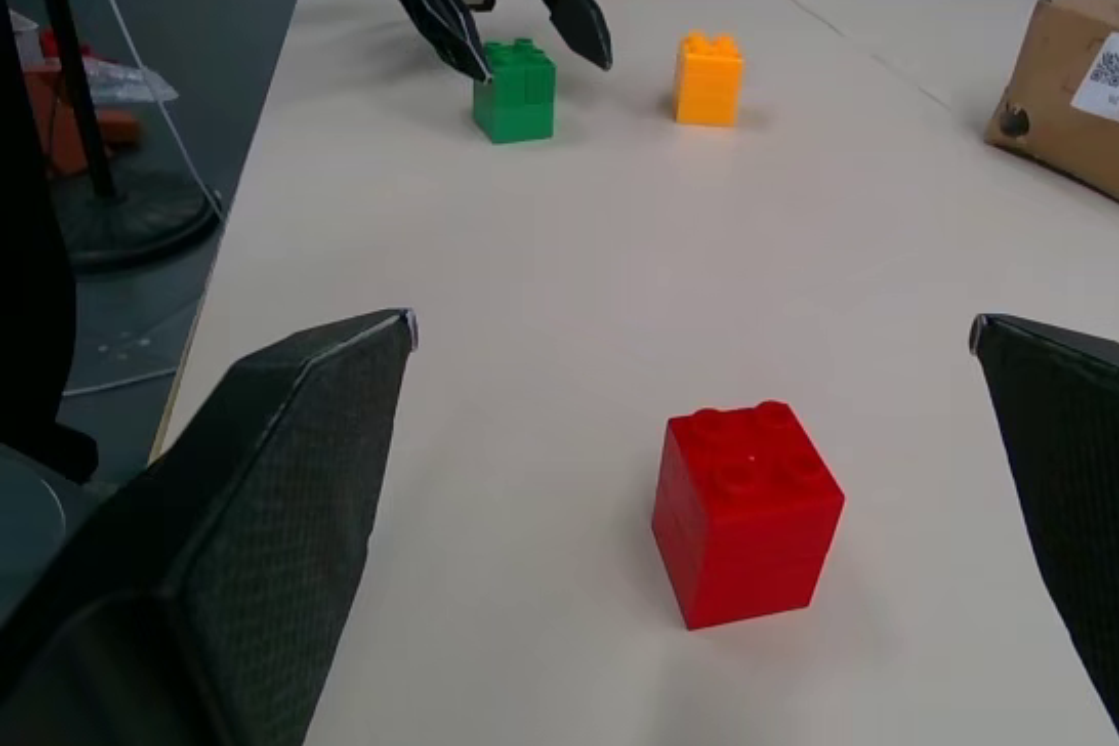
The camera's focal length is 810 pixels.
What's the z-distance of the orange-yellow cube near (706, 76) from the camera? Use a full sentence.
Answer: From the lens, the orange-yellow cube near (706, 76) is about 40.4cm away.
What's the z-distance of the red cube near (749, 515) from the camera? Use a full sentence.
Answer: From the lens, the red cube near (749, 515) is about 15.8cm away.
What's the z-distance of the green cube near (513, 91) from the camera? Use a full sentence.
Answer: From the lens, the green cube near (513, 91) is about 36.2cm away.
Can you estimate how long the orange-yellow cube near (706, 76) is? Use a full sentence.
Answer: The longest measurement of the orange-yellow cube near (706, 76) is around 4.7cm.
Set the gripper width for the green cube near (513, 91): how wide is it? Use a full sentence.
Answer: The true width of the green cube near (513, 91) is 3.8cm.
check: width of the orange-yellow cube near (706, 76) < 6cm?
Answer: yes
